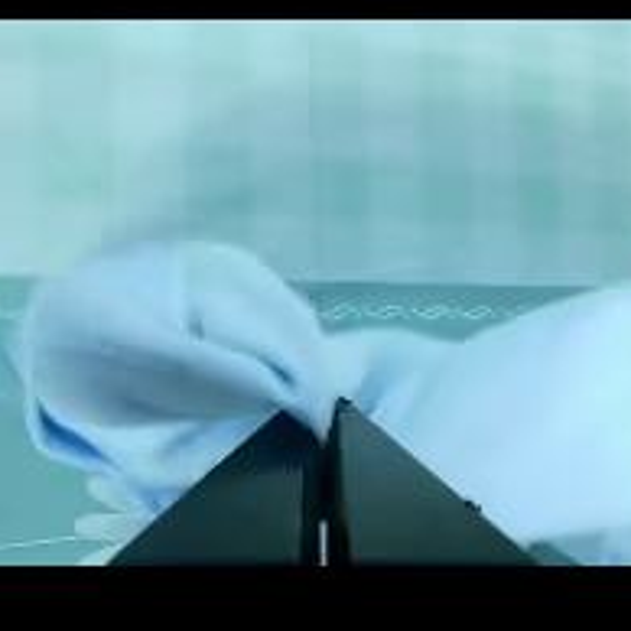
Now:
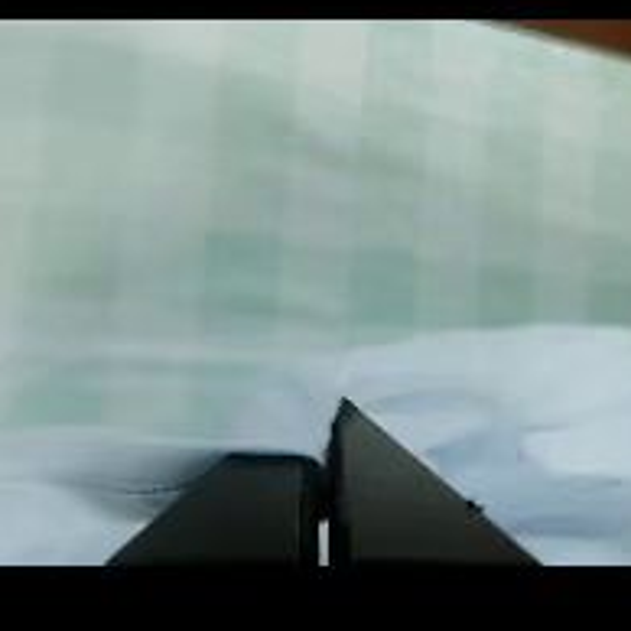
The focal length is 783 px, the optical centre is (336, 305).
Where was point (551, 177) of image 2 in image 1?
out of view
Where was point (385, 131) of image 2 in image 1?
out of view
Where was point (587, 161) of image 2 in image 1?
out of view
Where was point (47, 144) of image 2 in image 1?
out of view
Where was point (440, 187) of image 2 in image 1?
out of view
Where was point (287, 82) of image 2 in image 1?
out of view
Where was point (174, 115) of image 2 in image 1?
out of view
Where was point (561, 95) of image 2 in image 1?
out of view
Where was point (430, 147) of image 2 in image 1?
out of view
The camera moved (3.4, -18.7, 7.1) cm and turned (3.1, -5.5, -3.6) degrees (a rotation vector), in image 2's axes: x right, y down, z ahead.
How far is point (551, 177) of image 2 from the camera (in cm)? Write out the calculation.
In image 1: out of view, so can't triangulate
Estimated depth ≈ 45.5 cm
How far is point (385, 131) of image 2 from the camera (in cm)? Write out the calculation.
In image 1: out of view, so can't triangulate
Estimated depth ≈ 41.7 cm
